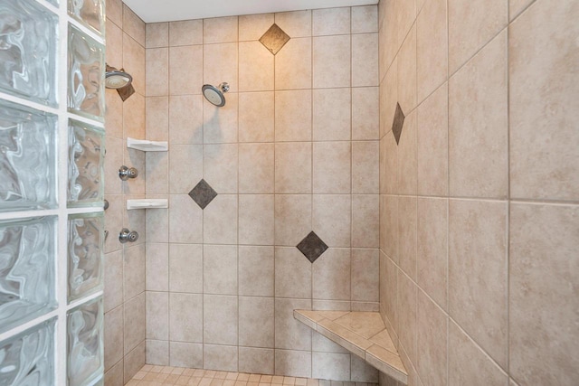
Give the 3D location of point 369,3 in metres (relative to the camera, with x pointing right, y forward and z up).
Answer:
(0.45, 1.33, 1.07)

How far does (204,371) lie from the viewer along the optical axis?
1.43 meters

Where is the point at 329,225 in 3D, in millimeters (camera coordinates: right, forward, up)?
(237, 1384, -192)

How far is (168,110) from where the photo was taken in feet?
4.92

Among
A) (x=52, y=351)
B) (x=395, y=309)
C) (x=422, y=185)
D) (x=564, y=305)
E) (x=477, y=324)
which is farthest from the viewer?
(x=395, y=309)

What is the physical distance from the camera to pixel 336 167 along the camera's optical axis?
138 centimetres

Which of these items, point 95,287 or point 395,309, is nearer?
point 95,287

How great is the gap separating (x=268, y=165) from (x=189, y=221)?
611 mm

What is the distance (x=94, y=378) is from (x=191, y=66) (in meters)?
1.57

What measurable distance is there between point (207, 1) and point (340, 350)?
214cm

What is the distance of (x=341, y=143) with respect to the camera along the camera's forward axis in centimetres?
138

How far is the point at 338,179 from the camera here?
54.2 inches

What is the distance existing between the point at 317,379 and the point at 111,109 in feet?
6.21

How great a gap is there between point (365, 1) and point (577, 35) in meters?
1.37

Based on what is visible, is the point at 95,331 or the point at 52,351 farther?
the point at 95,331

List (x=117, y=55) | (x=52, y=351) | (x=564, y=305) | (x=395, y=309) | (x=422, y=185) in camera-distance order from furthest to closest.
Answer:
(x=117, y=55)
(x=395, y=309)
(x=422, y=185)
(x=52, y=351)
(x=564, y=305)

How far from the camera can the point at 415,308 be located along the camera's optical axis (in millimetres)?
784

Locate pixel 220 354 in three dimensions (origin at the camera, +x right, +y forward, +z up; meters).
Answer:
(-0.42, 1.43, -0.99)

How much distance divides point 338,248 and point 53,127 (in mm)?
1271

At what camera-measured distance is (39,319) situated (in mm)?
363

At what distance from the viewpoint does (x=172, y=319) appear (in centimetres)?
148

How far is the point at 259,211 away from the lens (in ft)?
4.68

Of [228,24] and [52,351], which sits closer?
[52,351]
